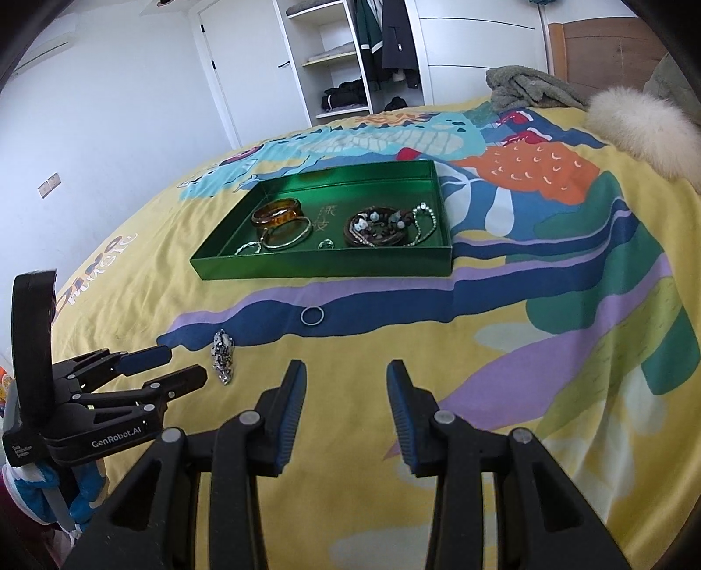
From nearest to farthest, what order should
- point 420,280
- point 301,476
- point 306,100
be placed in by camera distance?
point 301,476, point 420,280, point 306,100

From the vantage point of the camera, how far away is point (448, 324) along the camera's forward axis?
19.7 centimetres

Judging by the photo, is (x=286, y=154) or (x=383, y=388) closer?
(x=383, y=388)

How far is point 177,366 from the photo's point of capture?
9.02 inches

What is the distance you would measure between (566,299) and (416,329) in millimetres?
136

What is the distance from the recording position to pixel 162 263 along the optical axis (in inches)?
15.26

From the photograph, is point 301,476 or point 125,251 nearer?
point 301,476

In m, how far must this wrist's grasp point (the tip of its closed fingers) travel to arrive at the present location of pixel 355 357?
0.070

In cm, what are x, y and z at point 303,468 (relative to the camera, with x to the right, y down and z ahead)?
(-2.7, 11.0, 14.4)

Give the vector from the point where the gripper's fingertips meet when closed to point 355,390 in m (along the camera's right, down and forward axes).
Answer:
(0.005, 0.030, 0.050)

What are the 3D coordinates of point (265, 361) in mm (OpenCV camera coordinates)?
(-68, 55, 214)

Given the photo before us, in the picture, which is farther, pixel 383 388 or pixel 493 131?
pixel 493 131

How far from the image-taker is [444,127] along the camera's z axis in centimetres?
58.6

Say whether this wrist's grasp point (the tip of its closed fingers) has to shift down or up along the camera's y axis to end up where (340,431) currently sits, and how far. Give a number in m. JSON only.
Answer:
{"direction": "down", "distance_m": 0.052}

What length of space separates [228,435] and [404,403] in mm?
59

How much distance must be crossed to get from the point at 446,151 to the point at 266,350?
0.471 metres

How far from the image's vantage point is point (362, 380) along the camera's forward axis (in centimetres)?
18.3

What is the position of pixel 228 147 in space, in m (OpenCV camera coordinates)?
(-1.172, -1.464, 2.185)

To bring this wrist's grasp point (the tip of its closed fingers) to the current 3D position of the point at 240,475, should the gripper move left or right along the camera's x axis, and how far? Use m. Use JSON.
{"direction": "left", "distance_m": 0.028}

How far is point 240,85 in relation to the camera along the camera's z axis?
67.49 inches

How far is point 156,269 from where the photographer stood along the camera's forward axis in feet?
1.234

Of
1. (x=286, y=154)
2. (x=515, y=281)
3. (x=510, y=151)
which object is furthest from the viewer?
(x=286, y=154)

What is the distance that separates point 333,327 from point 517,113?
696 mm

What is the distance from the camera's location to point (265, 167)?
609 mm

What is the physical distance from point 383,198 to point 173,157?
2185mm

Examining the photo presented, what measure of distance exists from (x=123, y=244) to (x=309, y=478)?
2.584 ft

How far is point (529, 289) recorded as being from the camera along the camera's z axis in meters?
0.188
